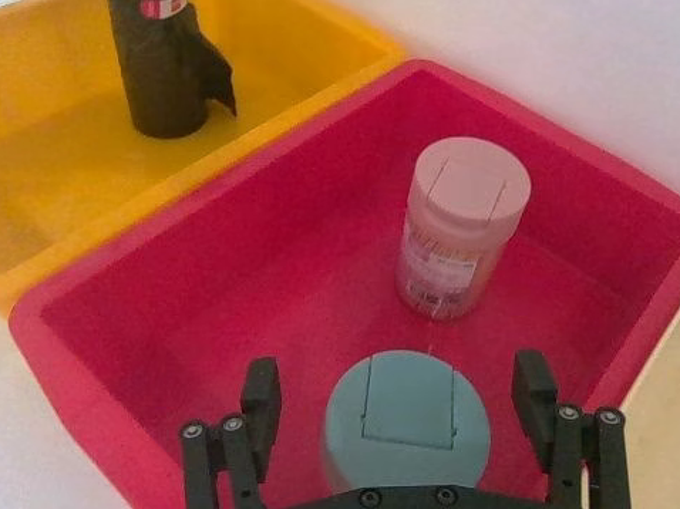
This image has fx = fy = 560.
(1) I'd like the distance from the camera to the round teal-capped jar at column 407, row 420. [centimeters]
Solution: about 16.4 cm
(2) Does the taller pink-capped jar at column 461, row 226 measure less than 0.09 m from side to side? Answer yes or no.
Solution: yes
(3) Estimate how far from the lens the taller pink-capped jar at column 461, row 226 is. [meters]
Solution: about 0.227 m
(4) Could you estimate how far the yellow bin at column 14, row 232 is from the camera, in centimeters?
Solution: about 29.6 cm
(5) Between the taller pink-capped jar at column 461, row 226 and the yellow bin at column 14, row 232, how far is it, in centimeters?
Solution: about 23.8 cm
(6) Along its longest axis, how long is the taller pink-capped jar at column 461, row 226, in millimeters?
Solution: about 88 mm
